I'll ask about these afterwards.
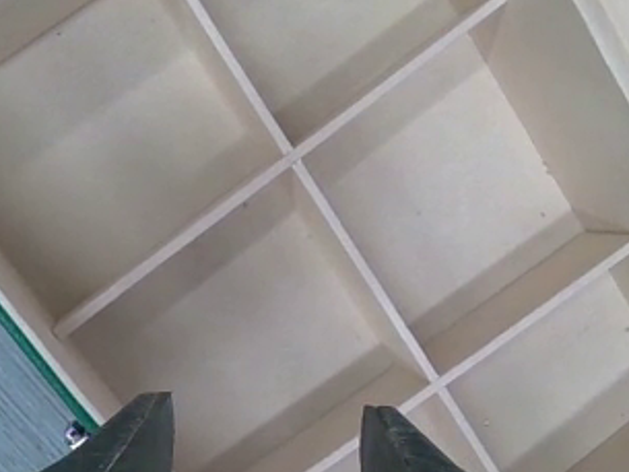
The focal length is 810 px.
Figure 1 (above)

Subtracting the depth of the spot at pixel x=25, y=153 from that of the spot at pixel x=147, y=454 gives -11.9 centimetres.
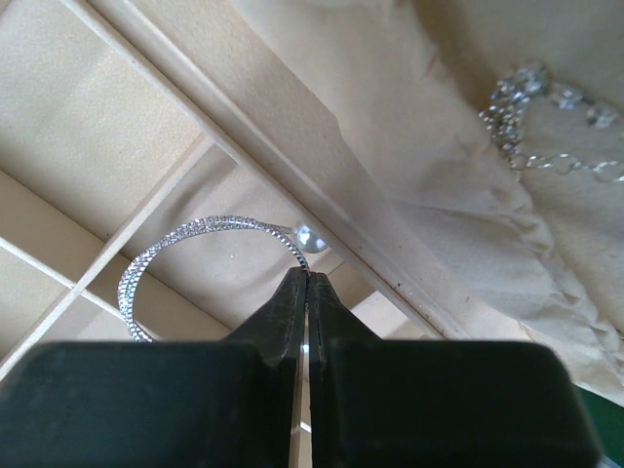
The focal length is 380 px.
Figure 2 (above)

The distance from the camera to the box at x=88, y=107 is 13.4 centimetres.
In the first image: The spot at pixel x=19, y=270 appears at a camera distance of 23.7 centimetres.
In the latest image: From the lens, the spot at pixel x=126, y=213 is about 15.3 centimetres away.
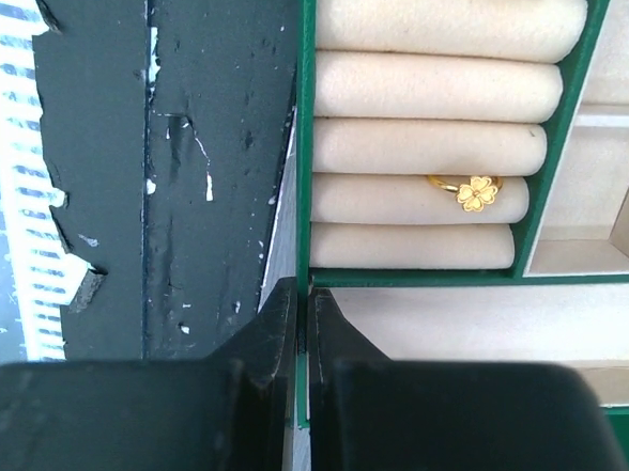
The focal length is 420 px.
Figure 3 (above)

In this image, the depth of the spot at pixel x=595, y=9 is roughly 10.5 centimetres.
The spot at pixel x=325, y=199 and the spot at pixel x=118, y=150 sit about 11.2 centimetres from each other.
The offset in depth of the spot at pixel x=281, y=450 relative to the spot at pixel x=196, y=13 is -9.8 centimetres.
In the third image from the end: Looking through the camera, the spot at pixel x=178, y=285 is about 25.0 centimetres away.
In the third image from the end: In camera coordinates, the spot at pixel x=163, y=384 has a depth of 24.9 centimetres.
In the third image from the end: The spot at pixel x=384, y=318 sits 24.2 centimetres from the camera.
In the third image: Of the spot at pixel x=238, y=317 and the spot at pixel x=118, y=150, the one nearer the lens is the spot at pixel x=118, y=150.
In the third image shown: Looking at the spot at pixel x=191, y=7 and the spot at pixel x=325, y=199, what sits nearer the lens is the spot at pixel x=325, y=199.
